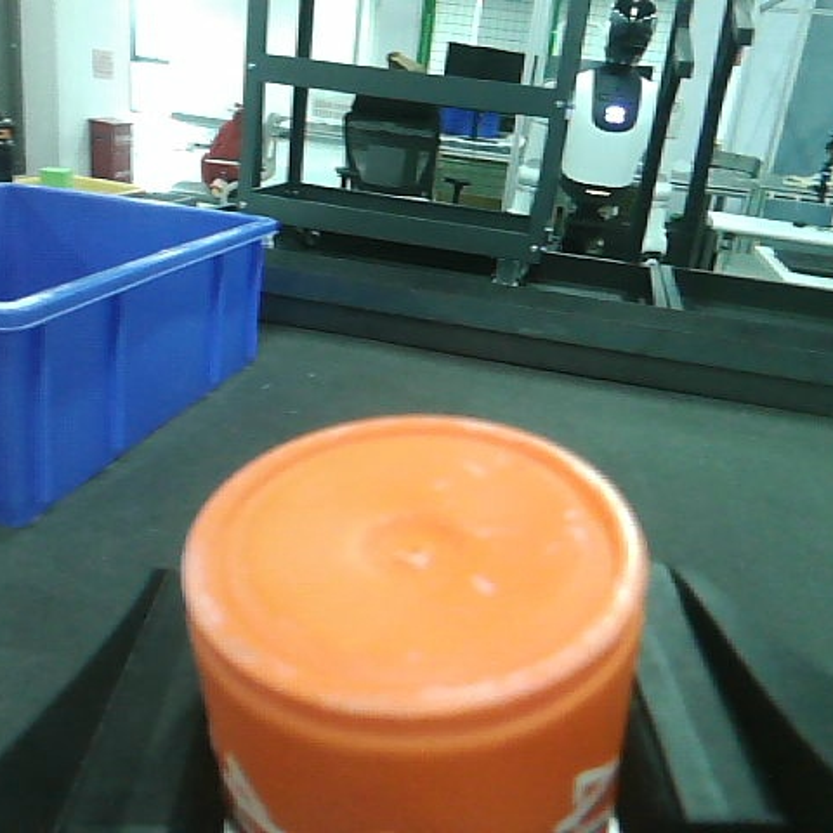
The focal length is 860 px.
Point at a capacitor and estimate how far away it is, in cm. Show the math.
Location: (413, 575)
Opposite edges: (188, 623), (642, 623)
Size in the image = 642 - 188 = 454 px
True size ≈ 4.2 cm
Depth = focal length × true size / size in the image = 860 × 4.2 / 454 = 8.0 cm
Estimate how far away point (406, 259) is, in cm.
154.2
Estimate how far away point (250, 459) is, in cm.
78.0
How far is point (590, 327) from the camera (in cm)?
108.4
